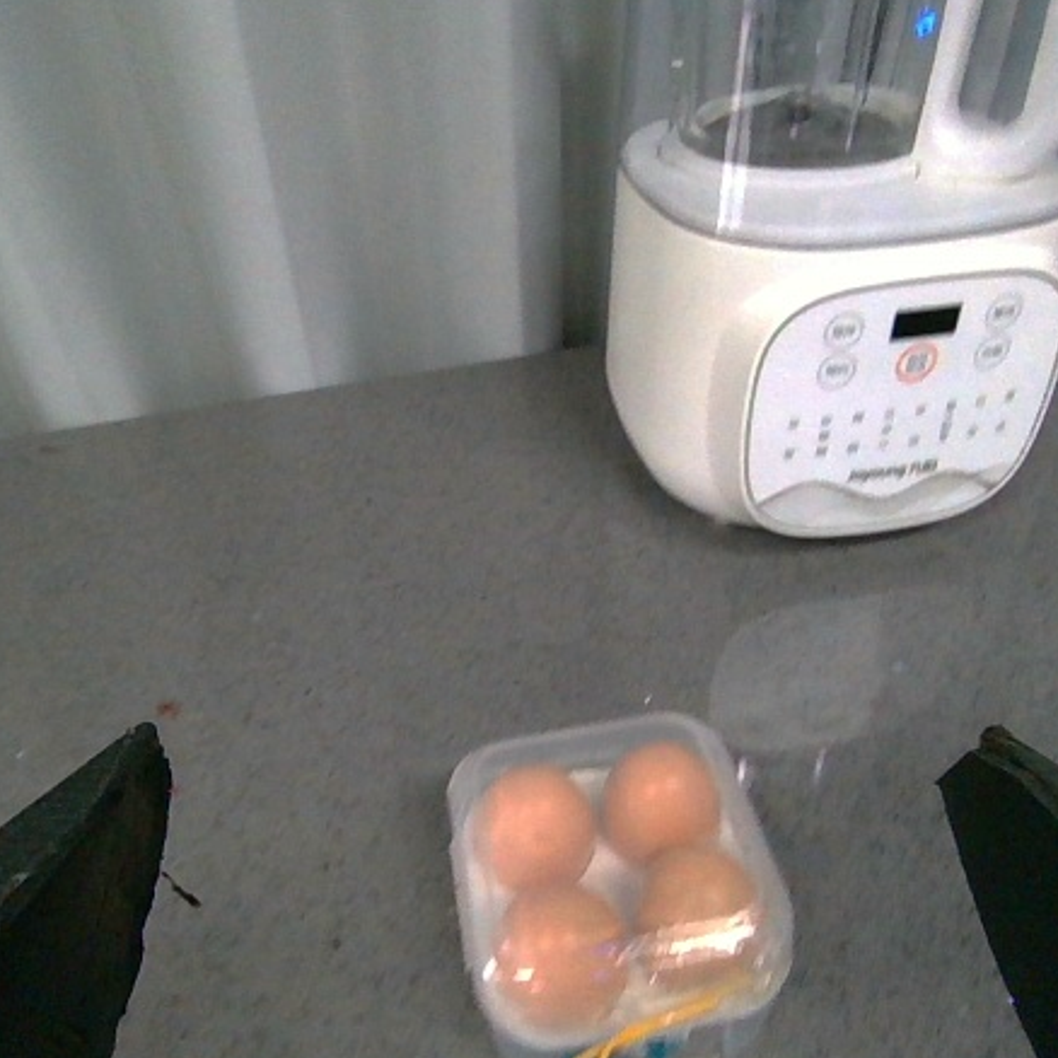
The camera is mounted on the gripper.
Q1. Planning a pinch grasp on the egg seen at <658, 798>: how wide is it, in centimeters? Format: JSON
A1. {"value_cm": 3.9}

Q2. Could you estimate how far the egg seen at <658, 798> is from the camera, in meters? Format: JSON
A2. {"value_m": 0.320}

